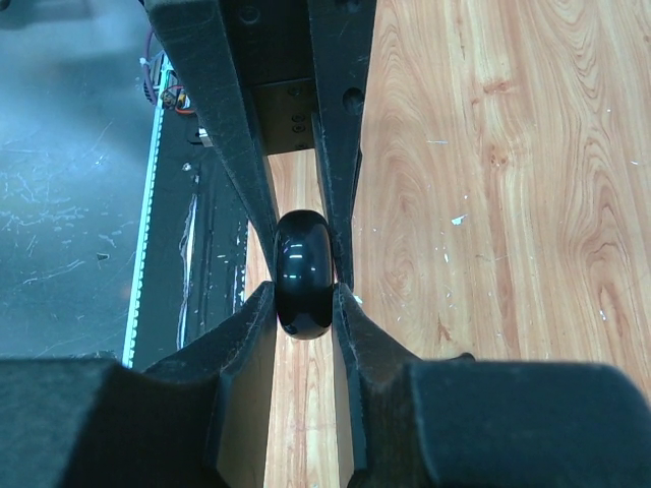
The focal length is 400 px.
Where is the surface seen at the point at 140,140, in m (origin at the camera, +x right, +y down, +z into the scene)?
(-0.224, -0.124, 0.486)

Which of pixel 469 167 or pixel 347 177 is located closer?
pixel 347 177

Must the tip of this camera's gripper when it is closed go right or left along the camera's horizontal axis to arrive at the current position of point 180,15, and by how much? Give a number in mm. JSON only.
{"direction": "left", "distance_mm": 35}

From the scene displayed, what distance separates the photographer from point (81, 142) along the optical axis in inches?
19.52

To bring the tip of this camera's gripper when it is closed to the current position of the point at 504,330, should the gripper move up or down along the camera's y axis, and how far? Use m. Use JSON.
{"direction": "down", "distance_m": 0.067}

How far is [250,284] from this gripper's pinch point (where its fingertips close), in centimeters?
28.3

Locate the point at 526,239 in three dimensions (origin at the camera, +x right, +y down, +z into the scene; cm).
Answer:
(20.7, -0.2, 39.9)

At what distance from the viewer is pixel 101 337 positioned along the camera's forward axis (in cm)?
42.5

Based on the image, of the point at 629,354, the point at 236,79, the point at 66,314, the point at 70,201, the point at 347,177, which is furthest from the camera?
the point at 70,201

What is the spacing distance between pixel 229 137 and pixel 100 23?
561 mm

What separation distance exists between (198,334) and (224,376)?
0.373 m

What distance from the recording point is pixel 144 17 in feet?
1.776

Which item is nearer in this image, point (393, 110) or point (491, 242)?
point (491, 242)

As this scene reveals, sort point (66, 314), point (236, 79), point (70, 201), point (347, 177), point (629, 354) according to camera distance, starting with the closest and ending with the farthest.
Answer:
point (236, 79) → point (347, 177) → point (629, 354) → point (66, 314) → point (70, 201)

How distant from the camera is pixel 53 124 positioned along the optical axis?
50.8 cm

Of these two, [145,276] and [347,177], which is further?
[145,276]

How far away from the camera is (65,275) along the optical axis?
0.449 meters

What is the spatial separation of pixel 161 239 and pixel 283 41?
35.5cm

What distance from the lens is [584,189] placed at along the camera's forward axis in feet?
1.329

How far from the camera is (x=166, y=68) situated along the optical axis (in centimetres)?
51.1

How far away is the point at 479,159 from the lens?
42.8cm

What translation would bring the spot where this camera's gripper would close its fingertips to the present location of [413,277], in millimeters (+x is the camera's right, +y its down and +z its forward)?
(99, 17, 254)

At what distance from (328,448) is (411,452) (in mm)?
372

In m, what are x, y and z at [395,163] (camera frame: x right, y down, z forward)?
(0.081, -0.087, 0.439)

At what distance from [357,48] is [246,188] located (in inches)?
2.46

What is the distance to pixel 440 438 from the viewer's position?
1.26 inches

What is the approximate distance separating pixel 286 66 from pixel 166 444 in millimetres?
138
